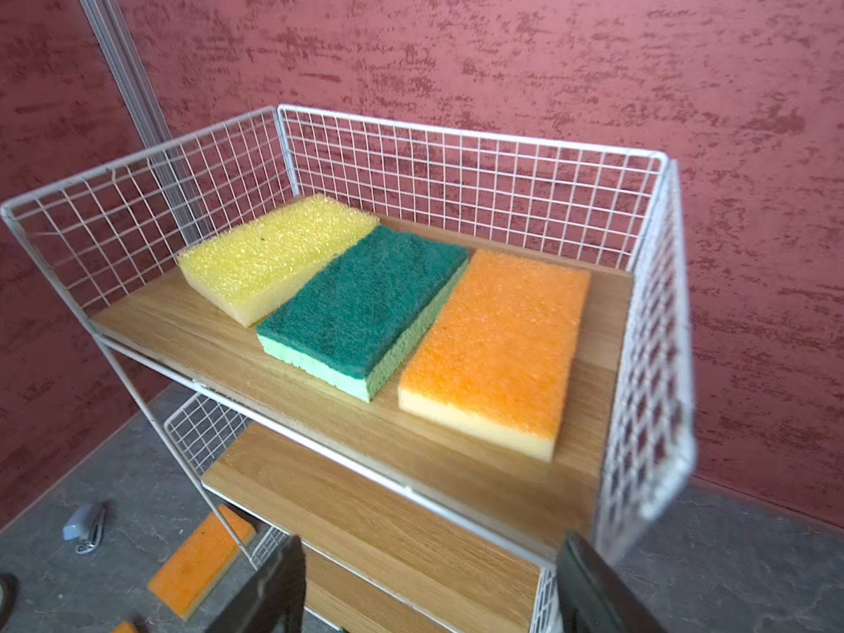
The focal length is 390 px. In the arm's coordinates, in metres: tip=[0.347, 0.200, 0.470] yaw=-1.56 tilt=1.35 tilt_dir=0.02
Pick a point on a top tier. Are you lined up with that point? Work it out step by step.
Top tier: pixel (477, 479)
Going straight down, the gripper lands: below the picture
Offset right in the picture ≈ 0.022 m
Offset up in the picture ≈ 0.047 m
Picture right, in the arm's axes = (cos(yaw), sin(yaw)) = (cos(-1.56), sin(-1.56)) = (0.011, -1.000)
Picture up, in the arm's axes = (-sin(yaw), cos(yaw)) = (1.000, 0.011)
Move = offset right · picture right + offset up · picture up = 0.022 · (0.011, -1.000) + 0.047 · (1.000, 0.011) = (0.047, -0.021) m
New position = tip + move = (0.347, 0.200) + (0.047, -0.021) = (0.394, 0.179) m
Distance to move = √(0.047² + (-0.021)²) = 0.051 m
Lined up (within 0.02 m)? 0.051 ≥ 0.02, so no
